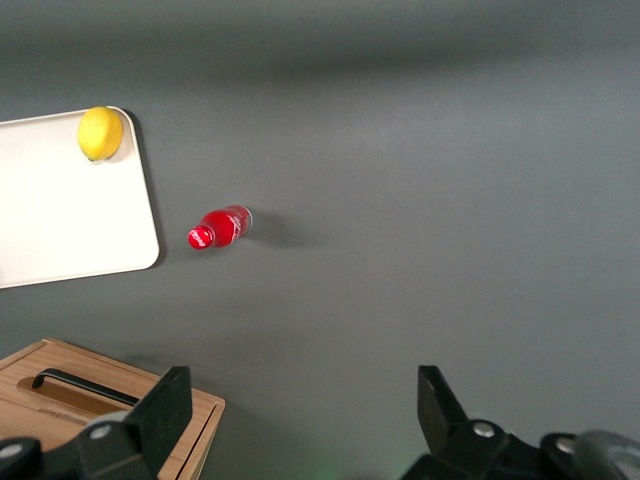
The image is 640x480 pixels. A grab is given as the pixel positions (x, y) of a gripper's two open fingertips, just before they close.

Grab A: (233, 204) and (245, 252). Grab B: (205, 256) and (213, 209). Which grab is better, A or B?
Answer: B

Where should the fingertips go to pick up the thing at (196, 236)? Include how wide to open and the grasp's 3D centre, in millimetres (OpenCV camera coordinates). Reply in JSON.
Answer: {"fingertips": [[212, 256], [213, 210]], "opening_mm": 58, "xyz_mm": [-141, -9, 485]}

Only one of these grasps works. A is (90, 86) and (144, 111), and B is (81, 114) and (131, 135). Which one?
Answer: B

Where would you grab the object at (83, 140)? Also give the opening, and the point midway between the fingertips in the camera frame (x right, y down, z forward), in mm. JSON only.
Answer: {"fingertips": [[76, 125], [128, 150]], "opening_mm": 89, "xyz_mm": [-351, -162, 603]}

